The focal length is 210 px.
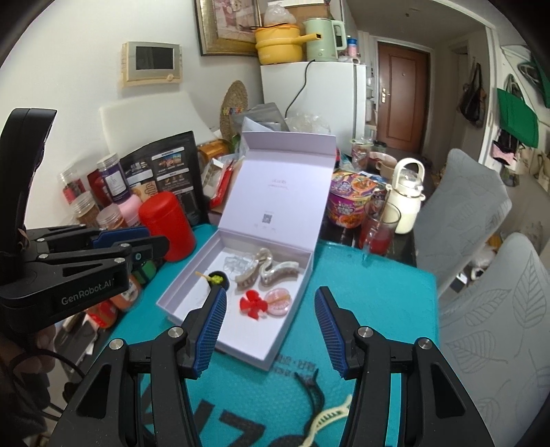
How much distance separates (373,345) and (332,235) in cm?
47.6

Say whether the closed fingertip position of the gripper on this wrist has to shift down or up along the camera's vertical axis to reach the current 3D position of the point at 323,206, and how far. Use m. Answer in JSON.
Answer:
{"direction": "up", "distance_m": 0.092}

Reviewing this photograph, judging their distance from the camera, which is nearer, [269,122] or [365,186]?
[365,186]

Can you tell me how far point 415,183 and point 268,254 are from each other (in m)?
0.380

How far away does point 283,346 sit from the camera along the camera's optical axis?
1.035 feet

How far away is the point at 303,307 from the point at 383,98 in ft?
12.407

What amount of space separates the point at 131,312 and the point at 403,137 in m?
4.125

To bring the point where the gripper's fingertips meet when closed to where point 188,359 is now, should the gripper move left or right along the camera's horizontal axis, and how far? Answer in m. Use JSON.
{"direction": "left", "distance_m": 0.032}

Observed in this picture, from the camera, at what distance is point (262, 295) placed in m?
0.394

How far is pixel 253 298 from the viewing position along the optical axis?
35.4cm

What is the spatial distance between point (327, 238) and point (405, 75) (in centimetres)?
370.1

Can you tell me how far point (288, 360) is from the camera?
295mm

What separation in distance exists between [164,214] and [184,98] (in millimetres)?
466

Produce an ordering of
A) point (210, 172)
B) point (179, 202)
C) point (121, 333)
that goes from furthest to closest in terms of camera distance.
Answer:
point (210, 172) → point (179, 202) → point (121, 333)

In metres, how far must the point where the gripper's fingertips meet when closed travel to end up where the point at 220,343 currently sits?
0.218

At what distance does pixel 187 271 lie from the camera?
0.398 meters

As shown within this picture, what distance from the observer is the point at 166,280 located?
44.2 centimetres

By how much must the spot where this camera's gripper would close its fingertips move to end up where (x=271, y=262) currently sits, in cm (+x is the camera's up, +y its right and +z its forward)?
(-1.9, 0.1, 28.7)

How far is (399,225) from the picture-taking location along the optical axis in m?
0.472

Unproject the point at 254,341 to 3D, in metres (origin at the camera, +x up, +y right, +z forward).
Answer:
(-0.180, -0.027, 0.326)

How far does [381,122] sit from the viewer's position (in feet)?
9.611

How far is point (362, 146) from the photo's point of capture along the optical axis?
0.676 metres

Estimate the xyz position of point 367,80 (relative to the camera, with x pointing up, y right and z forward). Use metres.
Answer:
(0.719, 0.452, 0.721)

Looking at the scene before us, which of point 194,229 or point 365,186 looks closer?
point 365,186

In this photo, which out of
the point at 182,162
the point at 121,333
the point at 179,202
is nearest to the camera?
the point at 121,333

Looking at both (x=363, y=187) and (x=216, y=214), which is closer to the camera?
(x=363, y=187)

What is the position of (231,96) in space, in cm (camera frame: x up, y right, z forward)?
(46.4, -13.2, 59.1)
